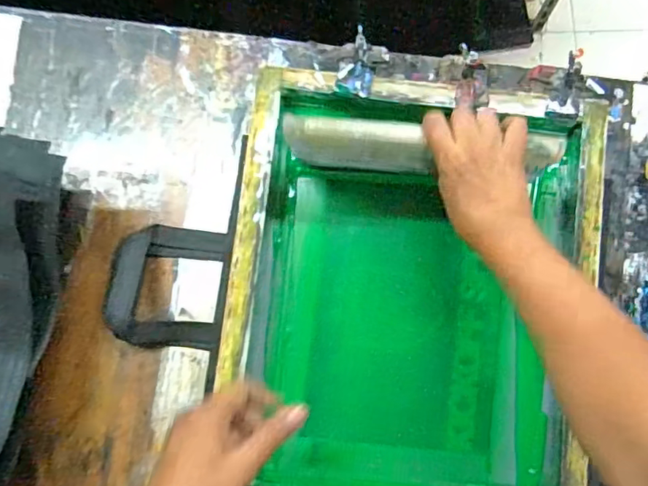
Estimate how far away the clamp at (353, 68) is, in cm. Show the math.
Endpoints: (361, 24), (345, 93)
Real span ≈ 7.7 cm
Span in the image = √((361 − 345)² + (93 − 24)²) = 71 px
Focal length ≈ 510 px
Distance = focal length × real span ÷ span in the image = 510 × 7.7 ÷ 71 = 55.3 cm
